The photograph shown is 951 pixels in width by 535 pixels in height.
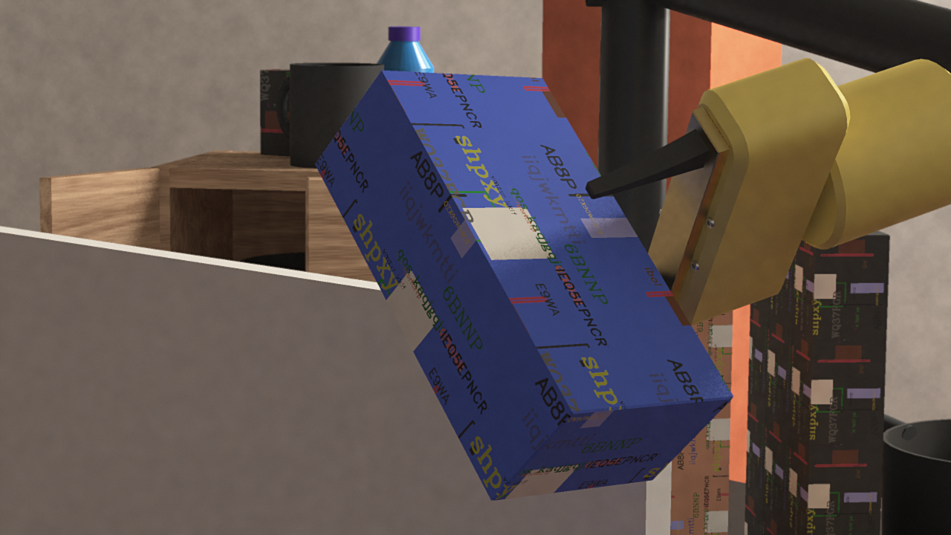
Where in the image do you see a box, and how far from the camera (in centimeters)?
(518, 284), 87.6 centimeters

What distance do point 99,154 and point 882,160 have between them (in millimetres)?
4364

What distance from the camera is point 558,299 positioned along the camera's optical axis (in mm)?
884

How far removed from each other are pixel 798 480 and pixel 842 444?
0.05 m

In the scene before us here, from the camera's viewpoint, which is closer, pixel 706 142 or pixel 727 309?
pixel 706 142

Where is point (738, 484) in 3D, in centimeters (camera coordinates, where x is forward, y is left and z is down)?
(216.5, -26.2, 21.6)

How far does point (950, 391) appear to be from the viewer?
502.5cm

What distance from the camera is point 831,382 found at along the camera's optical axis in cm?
166.4

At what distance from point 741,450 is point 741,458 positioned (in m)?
0.01

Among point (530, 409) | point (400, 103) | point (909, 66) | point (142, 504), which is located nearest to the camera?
point (530, 409)

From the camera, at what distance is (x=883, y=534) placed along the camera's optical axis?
1835 mm

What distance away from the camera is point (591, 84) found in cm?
309.0

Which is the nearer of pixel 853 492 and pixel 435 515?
pixel 435 515

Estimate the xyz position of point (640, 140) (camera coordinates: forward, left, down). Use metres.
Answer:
(1.273, -0.096, -0.074)

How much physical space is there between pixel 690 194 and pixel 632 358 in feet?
0.29

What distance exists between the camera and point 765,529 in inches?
71.39

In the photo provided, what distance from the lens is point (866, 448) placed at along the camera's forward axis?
1.67 metres

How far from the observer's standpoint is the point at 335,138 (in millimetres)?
948
